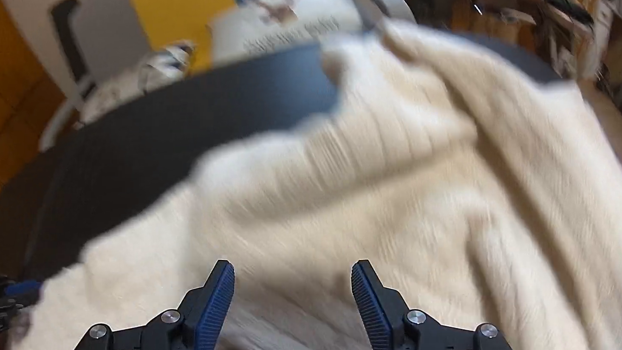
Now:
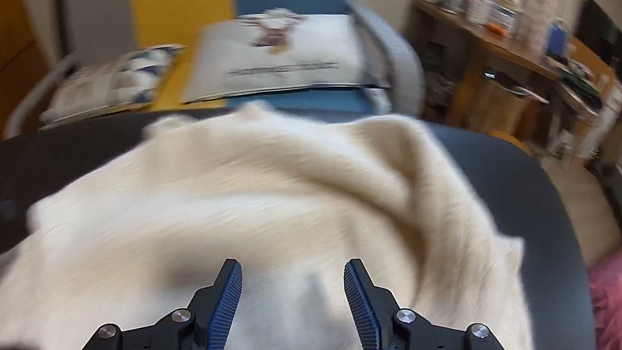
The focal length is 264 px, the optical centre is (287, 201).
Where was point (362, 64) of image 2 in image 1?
[363, 18]
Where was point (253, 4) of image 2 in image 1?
out of view
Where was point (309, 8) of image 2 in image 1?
out of view
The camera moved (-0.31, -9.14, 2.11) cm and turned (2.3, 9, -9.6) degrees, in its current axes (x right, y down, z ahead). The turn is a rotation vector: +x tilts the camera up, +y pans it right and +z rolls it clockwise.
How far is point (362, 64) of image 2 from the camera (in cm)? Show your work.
Same point in image 1: (363, 18)
Lens distortion: too large to triangulate
Depth: about 64.5 cm
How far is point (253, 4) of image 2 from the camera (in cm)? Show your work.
Same point in image 1: out of view, so can't triangulate
Depth: about 74.6 cm
